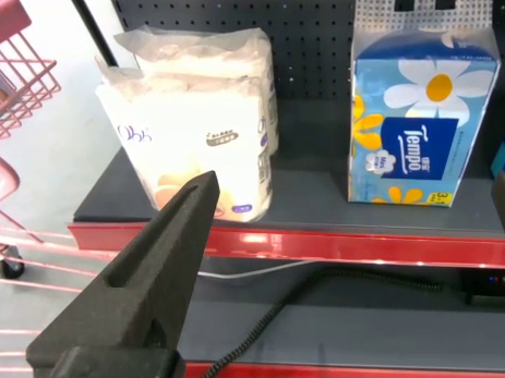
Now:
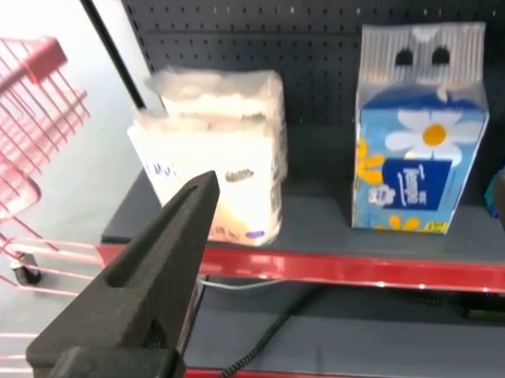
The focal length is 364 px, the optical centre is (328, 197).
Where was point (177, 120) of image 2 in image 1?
[153, 79]
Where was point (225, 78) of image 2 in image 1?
[206, 38]
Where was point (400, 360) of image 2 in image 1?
[401, 348]
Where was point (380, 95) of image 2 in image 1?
[377, 42]
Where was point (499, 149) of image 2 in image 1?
[504, 120]
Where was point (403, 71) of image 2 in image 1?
[403, 18]
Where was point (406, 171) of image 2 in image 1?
[407, 133]
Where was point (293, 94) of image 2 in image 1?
[283, 62]
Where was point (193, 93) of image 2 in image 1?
[171, 52]
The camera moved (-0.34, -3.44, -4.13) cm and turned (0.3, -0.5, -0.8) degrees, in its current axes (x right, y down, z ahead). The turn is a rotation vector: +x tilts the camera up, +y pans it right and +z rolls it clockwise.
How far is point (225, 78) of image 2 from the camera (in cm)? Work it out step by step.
Same point in image 1: (206, 38)
Lens distortion: small
With the camera's turn undone = (206, 38) rotated by (-0.3, 0.5, 0.8) degrees = (212, 39)
Disparity in y = 39 - 78 = -39 px
Pixels from centre = 39 - 197 = -158 px
Depth = (focal length × move down - pixels from centre × move ahead) / disparity = (364 × (-3.44) - (-158) × (-4.13)) / (-39) = (-1252.16 - 652.54) / (-39) = -1904.7 / (-39) = 48.8 cm
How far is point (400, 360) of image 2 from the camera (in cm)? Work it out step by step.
Same point in image 1: (401, 348)
Lens distortion: small
With the camera's turn undone = (401, 348) rotated by (-0.3, 0.5, 0.8) degrees = (402, 352)
Disparity in y = 352 - 360 = -8 px, too small to triangulate
Depth by eye ≈ 77.3 cm
